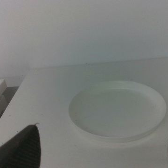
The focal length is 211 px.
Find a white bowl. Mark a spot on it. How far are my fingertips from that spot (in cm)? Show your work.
Where the fingertips would meet: at (106, 135), depth ≈ 11.9 cm
White bowl: at (117, 108), depth ≈ 41.7 cm
Forward = object depth - fingertip depth = 41.7 - 11.9 = 29.8 cm
Right of the fingertips ≈ 3.1 cm
Down from the fingertips ≈ 1.8 cm
Distance = sqrt(forward^2 + right^2 + down^2) = sqrt(29.8^2 + 3.1^2 + 1.8^2) = 30.0 cm
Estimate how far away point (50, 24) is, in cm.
57.2
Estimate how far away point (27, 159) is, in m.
0.099
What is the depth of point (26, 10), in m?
0.552
